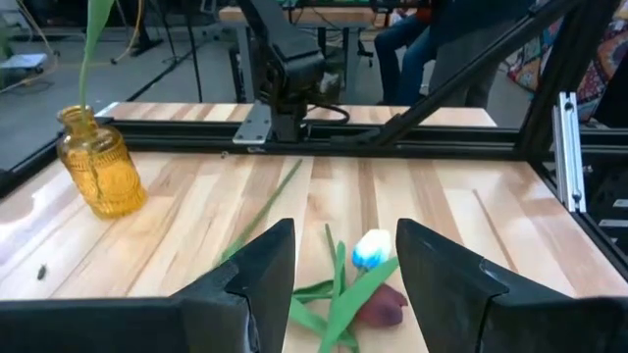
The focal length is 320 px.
I need the actual distance from the dark red tulip located at (380, 314) to the leaf located at (347, 304), not the on-screen one. Give it in millimeters.
30 millimetres

Quick check: the dark red tulip located at (380, 314) wider than 52 millimetres?
No

how far away is the leaf located at (347, 304) from the camera in this shot
Give it in millimeters.
249 millimetres

